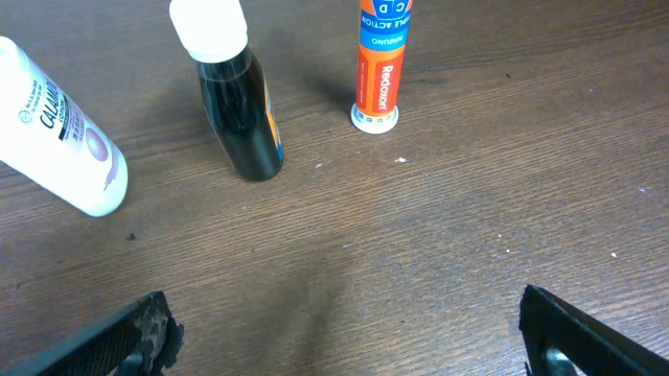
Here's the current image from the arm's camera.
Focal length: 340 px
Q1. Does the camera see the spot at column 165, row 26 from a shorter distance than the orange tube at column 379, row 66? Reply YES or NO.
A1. NO.

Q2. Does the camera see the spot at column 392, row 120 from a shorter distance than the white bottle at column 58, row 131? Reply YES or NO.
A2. NO.

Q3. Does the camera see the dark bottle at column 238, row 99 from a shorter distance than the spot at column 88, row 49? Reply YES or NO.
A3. YES.

